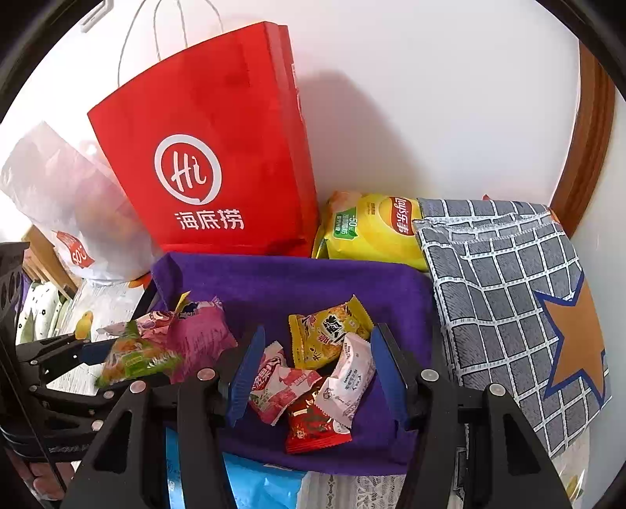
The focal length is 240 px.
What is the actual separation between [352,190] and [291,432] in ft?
1.019

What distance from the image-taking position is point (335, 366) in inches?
8.09

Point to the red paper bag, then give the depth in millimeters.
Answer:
(219, 165), 193 millimeters

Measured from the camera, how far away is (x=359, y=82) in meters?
0.217

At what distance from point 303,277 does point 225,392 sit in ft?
0.679

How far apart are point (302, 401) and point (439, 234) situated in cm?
21.4

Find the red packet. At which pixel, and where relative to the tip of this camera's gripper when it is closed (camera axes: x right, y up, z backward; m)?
[313,423], offset (-0.005, -0.092, -0.039)

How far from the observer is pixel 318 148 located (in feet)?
0.959

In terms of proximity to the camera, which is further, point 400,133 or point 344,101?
point 400,133

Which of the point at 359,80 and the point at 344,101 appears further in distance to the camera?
the point at 344,101

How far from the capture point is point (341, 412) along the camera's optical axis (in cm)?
17.5

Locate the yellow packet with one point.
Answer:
(329, 333)

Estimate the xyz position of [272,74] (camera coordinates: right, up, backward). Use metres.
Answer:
(-0.031, 0.131, -0.124)

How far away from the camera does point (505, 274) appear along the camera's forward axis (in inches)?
8.88

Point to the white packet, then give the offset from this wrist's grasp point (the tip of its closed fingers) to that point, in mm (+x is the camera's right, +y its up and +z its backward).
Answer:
(348, 380), offset (24, -56, -50)

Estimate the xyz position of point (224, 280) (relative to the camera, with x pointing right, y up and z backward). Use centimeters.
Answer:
(-12.0, -1.8, -29.4)

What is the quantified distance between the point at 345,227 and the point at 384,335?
193 mm

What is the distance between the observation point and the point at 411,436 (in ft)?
0.471

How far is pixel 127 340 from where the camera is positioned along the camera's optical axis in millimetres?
144

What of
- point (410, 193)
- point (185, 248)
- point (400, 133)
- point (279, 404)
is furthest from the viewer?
point (410, 193)

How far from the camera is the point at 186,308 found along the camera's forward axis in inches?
7.88
